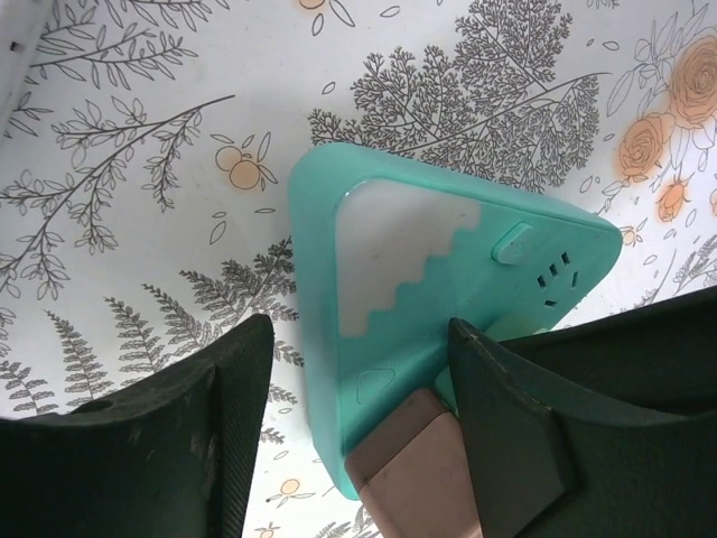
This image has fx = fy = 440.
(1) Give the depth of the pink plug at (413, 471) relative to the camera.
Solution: 5.2 inches
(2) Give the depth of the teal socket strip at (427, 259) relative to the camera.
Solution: 5.0 inches
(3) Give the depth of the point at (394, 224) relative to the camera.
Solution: 4.6 inches
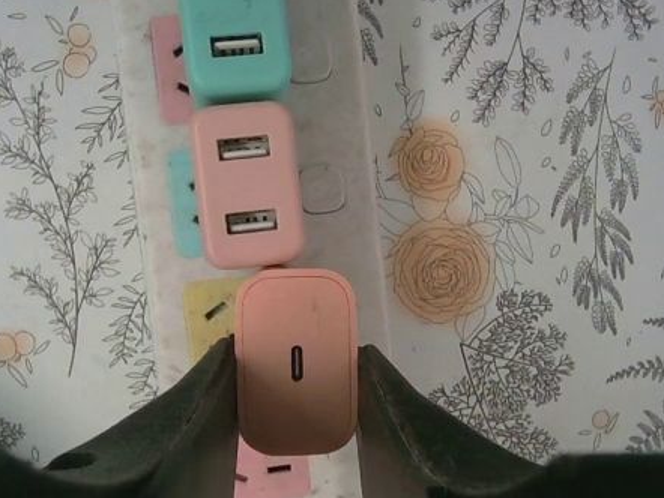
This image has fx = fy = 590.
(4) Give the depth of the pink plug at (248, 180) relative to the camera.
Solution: 5.7 inches
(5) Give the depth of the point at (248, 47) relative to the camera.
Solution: 5.7 inches
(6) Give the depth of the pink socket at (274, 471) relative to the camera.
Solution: 7.5 inches
